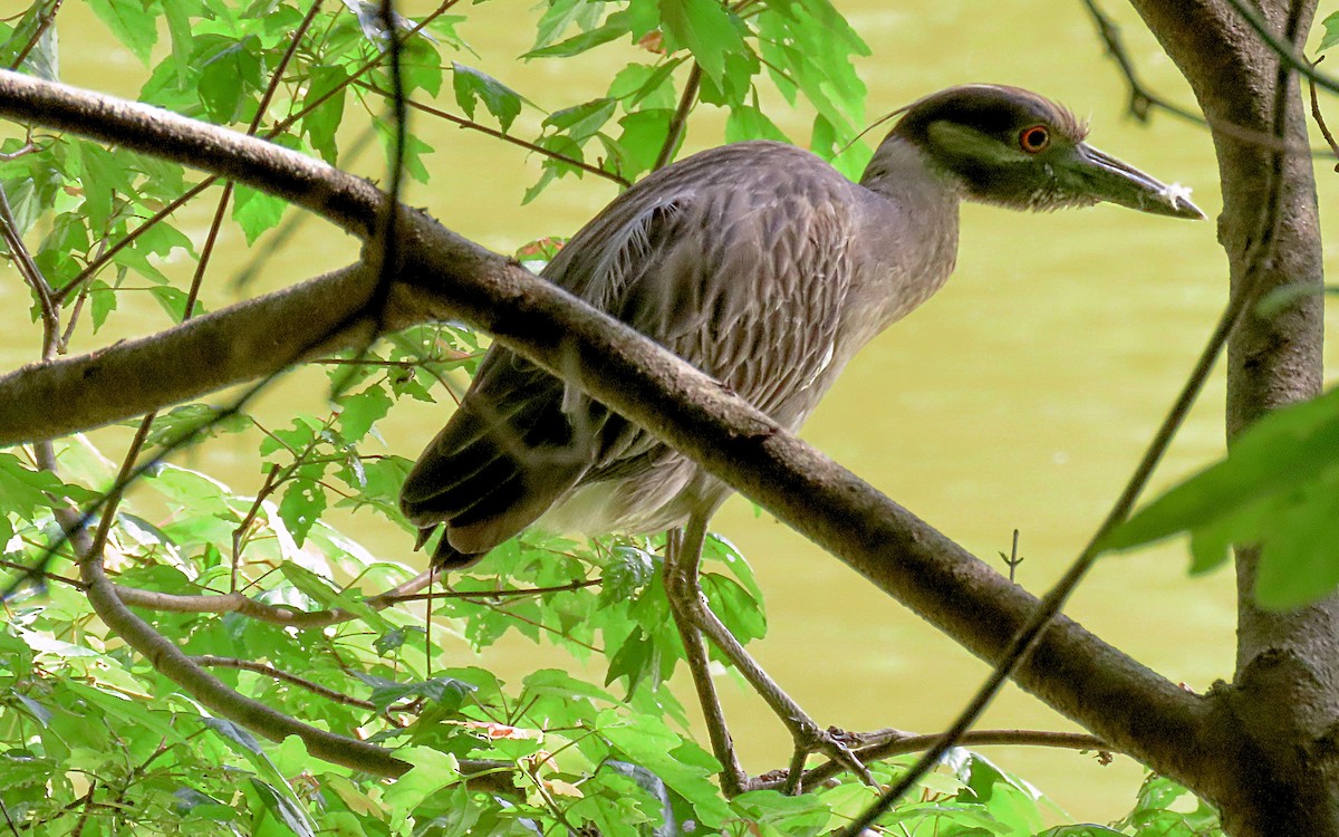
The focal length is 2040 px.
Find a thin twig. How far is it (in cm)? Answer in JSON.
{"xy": [923, 741], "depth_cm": 97.2}
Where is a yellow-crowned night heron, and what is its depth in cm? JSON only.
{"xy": [744, 315], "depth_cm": 106.6}
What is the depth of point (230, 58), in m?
1.03
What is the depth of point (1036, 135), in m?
1.16
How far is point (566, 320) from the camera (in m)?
0.78
